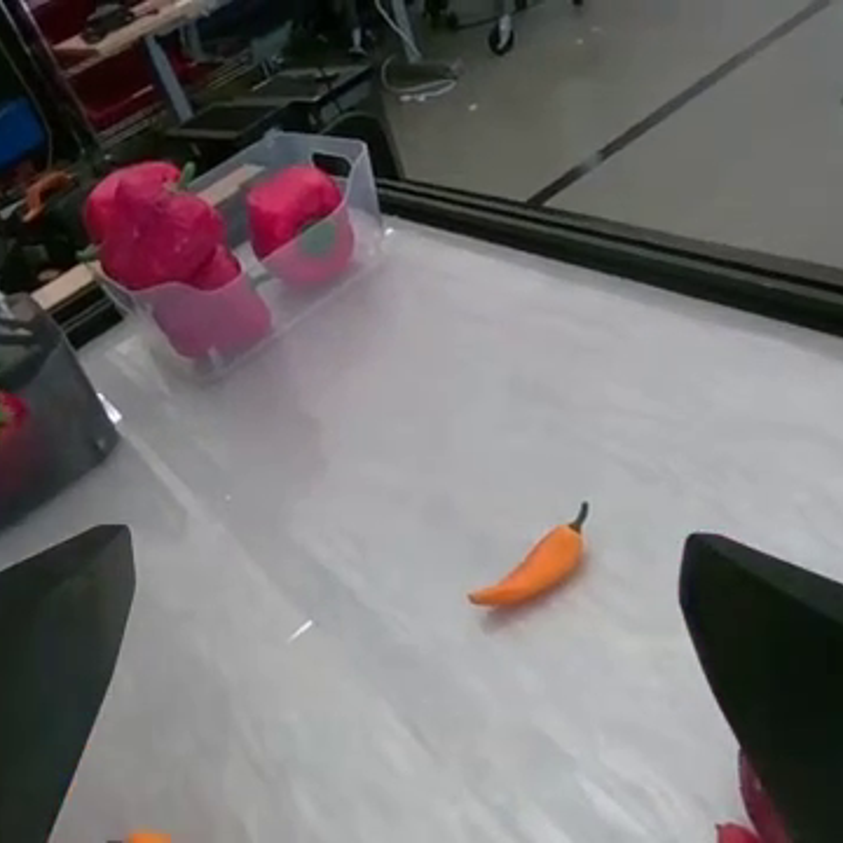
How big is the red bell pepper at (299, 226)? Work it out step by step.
True span ~ 8.7 cm
Edges: (283, 169), (316, 284)
Span in the image = sqrt((316 - 283)**2 + (284 - 169)**2) = 120 px
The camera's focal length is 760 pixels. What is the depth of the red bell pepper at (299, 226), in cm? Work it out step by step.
Distance = focal length * true span / span in the image = 760 * 8.7 / 120 = 55.1 cm
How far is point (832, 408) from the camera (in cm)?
32.6
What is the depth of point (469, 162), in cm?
273.4
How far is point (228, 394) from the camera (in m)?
0.503
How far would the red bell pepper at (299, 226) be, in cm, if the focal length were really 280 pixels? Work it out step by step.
Distance = focal length * true span / span in the image = 280 * 8.7 / 120 = 20.3 cm
